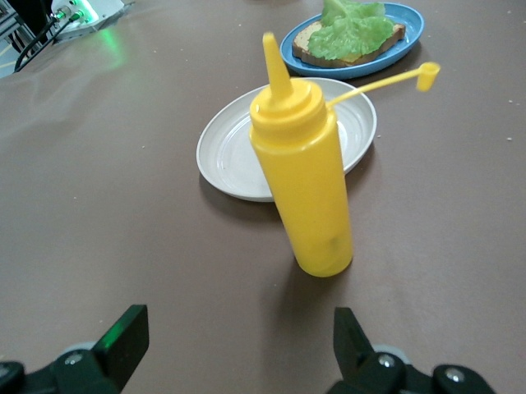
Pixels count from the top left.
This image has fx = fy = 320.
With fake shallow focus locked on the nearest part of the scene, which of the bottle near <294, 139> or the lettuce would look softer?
The lettuce.
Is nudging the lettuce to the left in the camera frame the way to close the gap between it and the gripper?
Yes.
